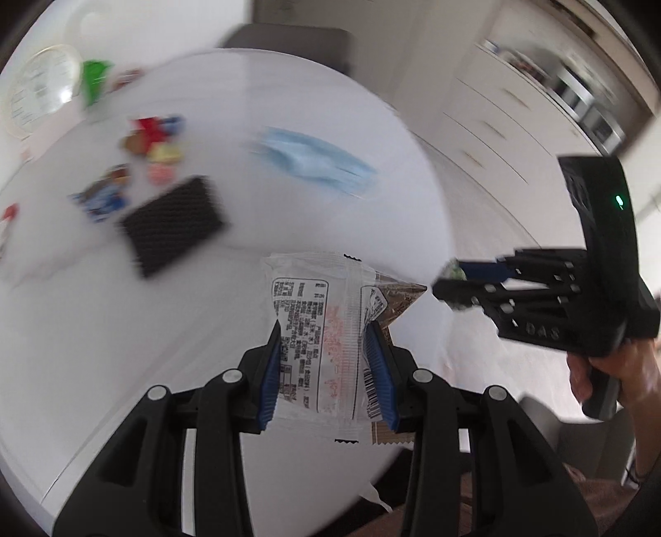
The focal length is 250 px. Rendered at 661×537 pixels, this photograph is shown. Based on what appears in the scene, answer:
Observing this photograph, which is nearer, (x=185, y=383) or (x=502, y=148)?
(x=185, y=383)

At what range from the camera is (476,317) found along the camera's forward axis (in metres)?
1.139

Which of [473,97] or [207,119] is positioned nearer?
[207,119]

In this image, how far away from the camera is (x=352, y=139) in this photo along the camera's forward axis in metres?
0.391

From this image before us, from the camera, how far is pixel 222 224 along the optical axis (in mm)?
271

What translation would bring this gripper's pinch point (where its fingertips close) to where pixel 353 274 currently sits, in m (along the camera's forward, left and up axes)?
(0.004, -0.016, 0.033)

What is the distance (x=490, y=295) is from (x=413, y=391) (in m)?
0.103

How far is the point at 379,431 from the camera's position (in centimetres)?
10.6

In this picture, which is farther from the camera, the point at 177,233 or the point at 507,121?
the point at 507,121

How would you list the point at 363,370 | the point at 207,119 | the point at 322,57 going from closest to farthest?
the point at 363,370 → the point at 207,119 → the point at 322,57

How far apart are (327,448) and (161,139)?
1.533 feet

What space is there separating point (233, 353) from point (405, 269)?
0.714 ft

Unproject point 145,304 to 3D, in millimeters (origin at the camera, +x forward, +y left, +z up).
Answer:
(227, 198, -38)

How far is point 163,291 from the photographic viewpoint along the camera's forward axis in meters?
0.238

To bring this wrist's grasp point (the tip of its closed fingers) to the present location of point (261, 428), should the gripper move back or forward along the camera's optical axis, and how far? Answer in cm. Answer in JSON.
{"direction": "back", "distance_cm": 6.6}

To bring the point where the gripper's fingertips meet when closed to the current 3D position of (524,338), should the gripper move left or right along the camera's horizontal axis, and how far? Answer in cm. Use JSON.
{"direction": "right", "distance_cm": 10.8}

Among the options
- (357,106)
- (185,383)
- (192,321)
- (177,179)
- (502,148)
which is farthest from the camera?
(502,148)

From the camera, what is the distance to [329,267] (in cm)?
13.6

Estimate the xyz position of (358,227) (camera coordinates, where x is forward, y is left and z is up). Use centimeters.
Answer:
(31.3, -4.2, 5.4)

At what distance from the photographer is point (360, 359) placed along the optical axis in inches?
4.42

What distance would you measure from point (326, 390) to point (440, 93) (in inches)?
74.55

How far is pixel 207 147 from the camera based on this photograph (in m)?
0.334

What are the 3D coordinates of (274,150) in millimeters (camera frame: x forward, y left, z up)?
(350, 76, 182)

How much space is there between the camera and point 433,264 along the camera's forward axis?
31.1 centimetres

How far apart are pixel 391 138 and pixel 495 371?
1255 millimetres

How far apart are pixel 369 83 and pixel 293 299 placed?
209.2 cm

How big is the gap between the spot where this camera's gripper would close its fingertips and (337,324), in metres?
0.016
